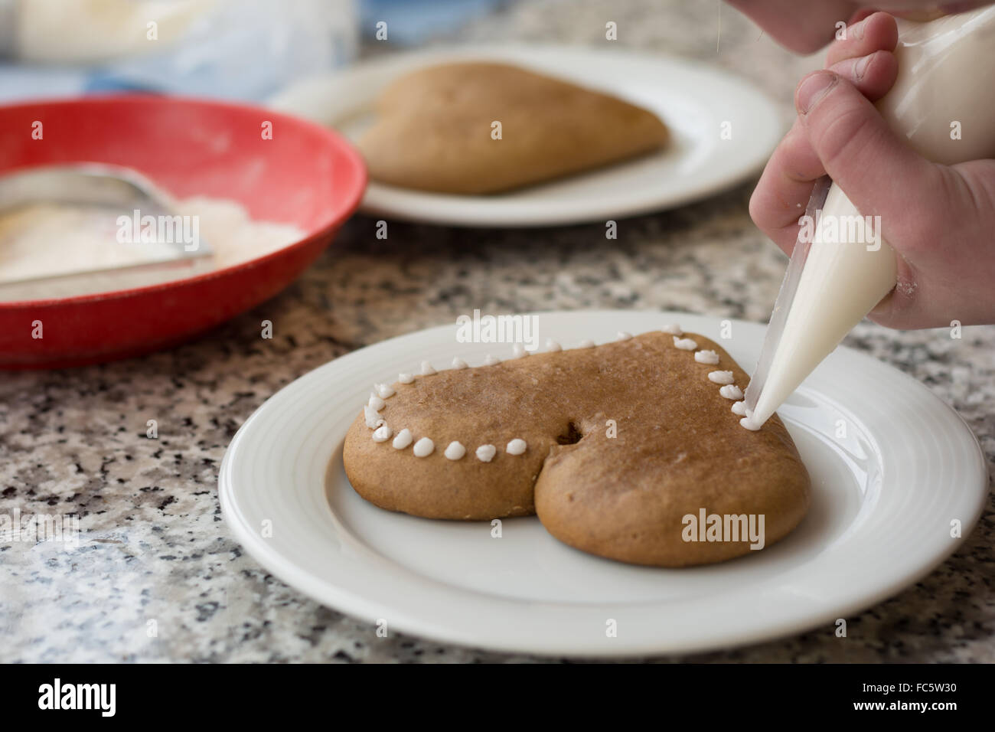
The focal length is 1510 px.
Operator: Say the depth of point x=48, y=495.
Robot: I'd estimate 48.3 cm.
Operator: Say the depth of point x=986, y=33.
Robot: I'd estimate 41.6 cm.
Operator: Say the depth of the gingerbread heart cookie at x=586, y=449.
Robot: I'd estimate 44.2 cm.
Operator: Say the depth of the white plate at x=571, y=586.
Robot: I'd estimate 41.8 cm.
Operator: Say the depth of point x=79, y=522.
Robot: I'd estimate 46.7 cm.
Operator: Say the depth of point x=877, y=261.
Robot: I'd estimate 44.0 cm.
